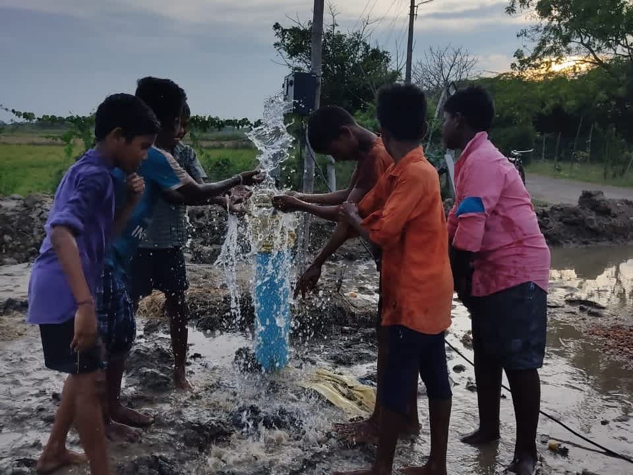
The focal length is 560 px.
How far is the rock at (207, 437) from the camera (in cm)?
334.0
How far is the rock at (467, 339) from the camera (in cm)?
522.7
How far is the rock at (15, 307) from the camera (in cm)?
569.1
